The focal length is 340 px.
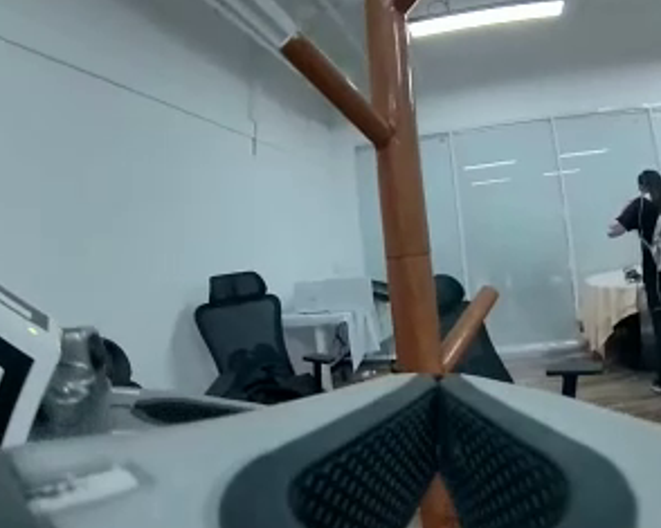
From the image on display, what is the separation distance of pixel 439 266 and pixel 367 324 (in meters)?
1.099

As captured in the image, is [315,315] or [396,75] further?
[315,315]

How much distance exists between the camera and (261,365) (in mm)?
1948

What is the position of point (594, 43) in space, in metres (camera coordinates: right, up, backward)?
(2.592, 2.240, -2.264)

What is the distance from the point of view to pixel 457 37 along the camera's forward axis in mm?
2915

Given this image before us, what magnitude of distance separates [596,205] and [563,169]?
1.626ft

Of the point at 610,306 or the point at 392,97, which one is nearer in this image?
the point at 392,97

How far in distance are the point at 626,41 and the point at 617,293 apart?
274.3cm

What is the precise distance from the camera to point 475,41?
2.845 meters

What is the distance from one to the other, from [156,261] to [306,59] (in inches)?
77.29

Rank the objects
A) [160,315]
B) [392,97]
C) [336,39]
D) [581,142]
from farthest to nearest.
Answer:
[336,39], [581,142], [160,315], [392,97]

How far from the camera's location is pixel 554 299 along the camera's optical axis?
110.90 inches

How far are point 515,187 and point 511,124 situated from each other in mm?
665

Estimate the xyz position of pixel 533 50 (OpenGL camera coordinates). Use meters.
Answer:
(1.987, 2.191, -2.582)

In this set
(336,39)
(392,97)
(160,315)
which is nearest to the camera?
(392,97)

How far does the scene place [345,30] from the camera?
8.648 feet

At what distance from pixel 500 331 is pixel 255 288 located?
2378 mm

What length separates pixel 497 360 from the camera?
4.472 ft

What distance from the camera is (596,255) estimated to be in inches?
100.92

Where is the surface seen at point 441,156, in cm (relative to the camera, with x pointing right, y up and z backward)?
(110.7, 110.0, -320.8)

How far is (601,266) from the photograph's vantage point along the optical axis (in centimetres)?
255.2

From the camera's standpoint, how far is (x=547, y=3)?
1.582 metres

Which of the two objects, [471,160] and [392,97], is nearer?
[392,97]
